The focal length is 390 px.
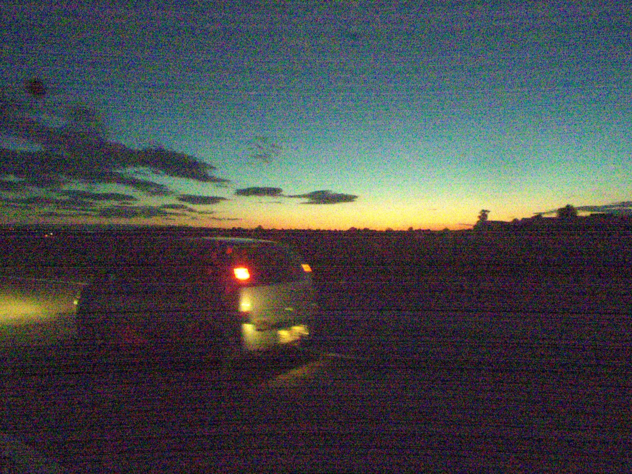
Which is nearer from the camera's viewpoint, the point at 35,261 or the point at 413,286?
the point at 413,286

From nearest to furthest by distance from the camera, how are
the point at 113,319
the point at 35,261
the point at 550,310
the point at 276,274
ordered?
the point at 276,274, the point at 113,319, the point at 550,310, the point at 35,261

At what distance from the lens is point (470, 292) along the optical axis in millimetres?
11961

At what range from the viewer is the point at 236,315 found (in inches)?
166

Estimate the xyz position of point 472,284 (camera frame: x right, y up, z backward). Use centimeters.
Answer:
(514, -150, -1251)

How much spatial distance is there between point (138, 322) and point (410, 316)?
5556mm

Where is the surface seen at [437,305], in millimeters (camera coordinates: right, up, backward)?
(3169, -1719, -9993)

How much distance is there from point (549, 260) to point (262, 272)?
15075 mm

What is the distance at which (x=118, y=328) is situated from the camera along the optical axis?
5.44 m

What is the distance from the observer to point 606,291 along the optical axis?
10.5 metres

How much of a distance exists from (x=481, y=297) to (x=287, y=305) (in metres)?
9.23

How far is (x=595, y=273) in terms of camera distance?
45.5 feet

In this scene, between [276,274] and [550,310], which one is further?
[550,310]

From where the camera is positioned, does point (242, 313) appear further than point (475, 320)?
No

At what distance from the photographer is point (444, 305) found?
32.6 feet

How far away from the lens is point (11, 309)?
9.73 meters

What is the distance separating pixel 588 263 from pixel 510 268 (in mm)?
2768

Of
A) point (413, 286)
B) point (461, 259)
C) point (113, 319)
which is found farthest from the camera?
point (461, 259)

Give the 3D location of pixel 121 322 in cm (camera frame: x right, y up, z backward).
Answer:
(-268, -113, -543)

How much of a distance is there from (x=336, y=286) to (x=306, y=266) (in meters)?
0.39

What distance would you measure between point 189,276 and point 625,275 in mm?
13283

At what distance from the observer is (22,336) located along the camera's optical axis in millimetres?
6795

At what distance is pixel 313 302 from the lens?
3853mm
